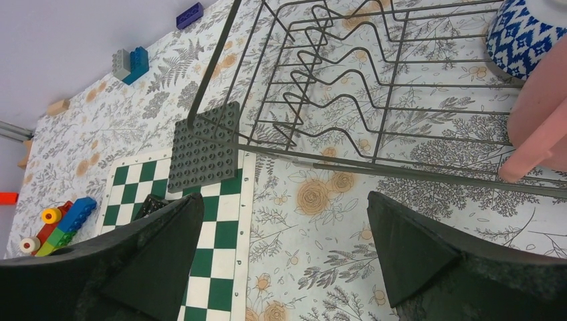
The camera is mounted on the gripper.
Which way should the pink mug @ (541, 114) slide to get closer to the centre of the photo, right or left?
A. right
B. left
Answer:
B.
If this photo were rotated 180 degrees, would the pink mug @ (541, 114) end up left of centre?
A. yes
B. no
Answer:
A.
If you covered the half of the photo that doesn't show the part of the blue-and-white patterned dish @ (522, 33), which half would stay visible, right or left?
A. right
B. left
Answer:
A.
